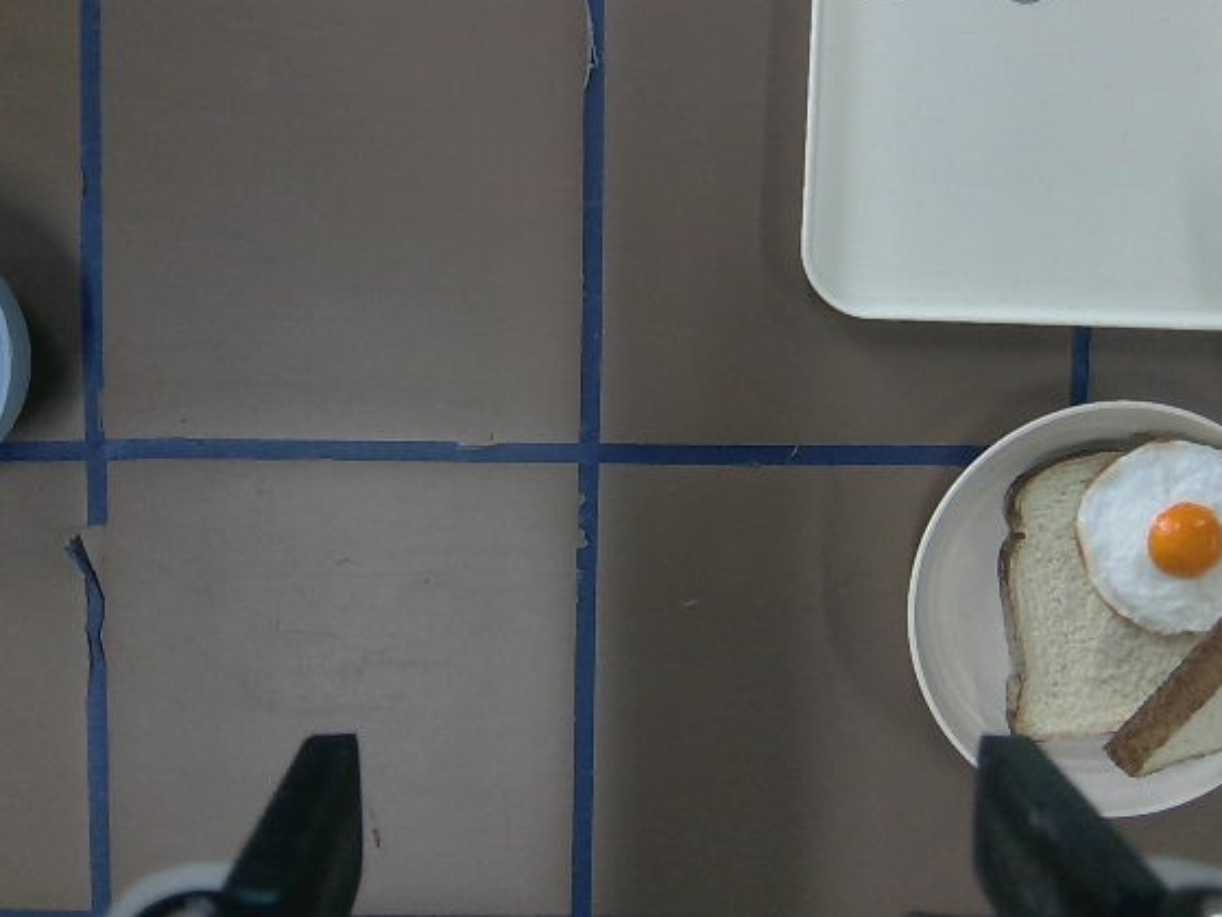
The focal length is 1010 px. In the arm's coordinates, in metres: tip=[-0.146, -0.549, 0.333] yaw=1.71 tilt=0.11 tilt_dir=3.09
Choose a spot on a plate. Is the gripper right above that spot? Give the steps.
Plate: at (956, 610)
Where the gripper would land: (600, 509)
Offset right in the picture ≈ 0.172 m
Offset up in the picture ≈ -0.052 m
Picture right, in the arm's axes = (cos(yaw), sin(yaw)) = (cos(1.71), sin(1.71)) = (-0.139, 0.990)
Picture up, in the arm's axes = (-sin(yaw), cos(yaw)) = (-0.990, -0.139)
Move = offset right * picture right + offset up * picture up = 0.172 * (-0.139, 0.990) + (-0.052) * (-0.990, -0.139) = (0.028, 0.178) m
Goal = tip + move = (-0.146, -0.549) + (0.028, 0.178) = (-0.118, -0.371) m
Length of the move = sqrt(0.028^2 + 0.178^2) = 0.180 m
Lined up (within 0.02 m)? 0.180 >= 0.02, so no
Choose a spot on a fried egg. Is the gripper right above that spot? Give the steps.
Fried egg: at (1175, 522)
Where the gripper would land: (600, 509)
Offset right in the picture ≈ 0.266 m
Offset up in the picture ≈ -0.009 m
Picture right, in the arm's axes = (cos(yaw), sin(yaw)) = (cos(1.71), sin(1.71)) = (-0.139, 0.990)
Picture up, in the arm's axes = (-sin(yaw), cos(yaw)) = (-0.990, -0.139)
Move = offset right * picture right + offset up * picture up = 0.266 * (-0.139, 0.990) + (-0.009) * (-0.990, -0.139) = (-0.028, 0.265) m
Goal = tip + move = (-0.146, -0.549) + (-0.028, 0.265) = (-0.174, -0.284) m
Length of the move = sqrt((-0.028)^2 + 0.265^2) = 0.266 m
Lined up (within 0.02 m)? 0.266 >= 0.02, so no
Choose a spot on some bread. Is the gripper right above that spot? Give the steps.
Bread: at (1214, 704)
Where the gripper would land: (600, 509)
Offset right in the picture ≈ 0.278 m
Offset up in the picture ≈ -0.091 m
Picture right, in the arm's axes = (cos(yaw), sin(yaw)) = (cos(1.71), sin(1.71)) = (-0.139, 0.990)
Picture up, in the arm's axes = (-sin(yaw), cos(yaw)) = (-0.990, -0.139)
Move = offset right * picture right + offset up * picture up = 0.278 * (-0.139, 0.990) + (-0.091) * (-0.990, -0.139) = (0.051, 0.288) m
Goal = tip + move = (-0.146, -0.549) + (0.051, 0.288) = (-0.095, -0.261) m
Length of the move = sqrt(0.051^2 + 0.288^2) = 0.292 m
Lined up (within 0.02 m)? 0.292 >= 0.02, so no
